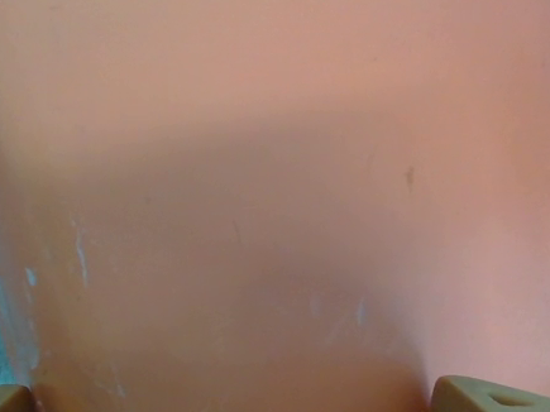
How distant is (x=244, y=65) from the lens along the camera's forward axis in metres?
0.088

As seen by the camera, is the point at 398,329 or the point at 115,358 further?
the point at 398,329

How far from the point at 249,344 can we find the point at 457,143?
0.063m

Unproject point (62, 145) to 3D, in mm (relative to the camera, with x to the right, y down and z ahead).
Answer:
(-33, -9, 74)

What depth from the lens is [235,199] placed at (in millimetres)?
85

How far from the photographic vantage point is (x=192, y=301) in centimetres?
8.1

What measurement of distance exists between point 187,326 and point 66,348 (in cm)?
2.0

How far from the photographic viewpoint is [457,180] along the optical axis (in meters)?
0.110

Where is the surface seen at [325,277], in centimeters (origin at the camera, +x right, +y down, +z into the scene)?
(0.9, 1.3, 9.2)

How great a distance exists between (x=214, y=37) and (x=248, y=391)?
0.062 m

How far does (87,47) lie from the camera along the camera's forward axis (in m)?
0.076

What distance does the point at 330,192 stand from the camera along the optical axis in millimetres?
94

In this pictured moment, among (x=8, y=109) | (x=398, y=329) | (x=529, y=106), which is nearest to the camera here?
(x=8, y=109)

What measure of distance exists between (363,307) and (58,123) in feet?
0.208

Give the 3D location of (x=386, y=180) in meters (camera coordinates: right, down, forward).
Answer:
(0.022, -0.005, 0.101)

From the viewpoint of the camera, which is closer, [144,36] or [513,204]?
[144,36]

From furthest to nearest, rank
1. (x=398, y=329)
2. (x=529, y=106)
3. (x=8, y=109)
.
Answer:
(x=529, y=106), (x=398, y=329), (x=8, y=109)

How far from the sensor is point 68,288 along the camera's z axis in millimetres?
74

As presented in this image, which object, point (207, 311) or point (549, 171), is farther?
point (549, 171)

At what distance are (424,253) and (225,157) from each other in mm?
47

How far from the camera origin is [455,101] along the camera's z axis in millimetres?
111

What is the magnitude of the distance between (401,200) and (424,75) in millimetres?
27

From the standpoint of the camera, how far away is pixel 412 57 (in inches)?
4.15
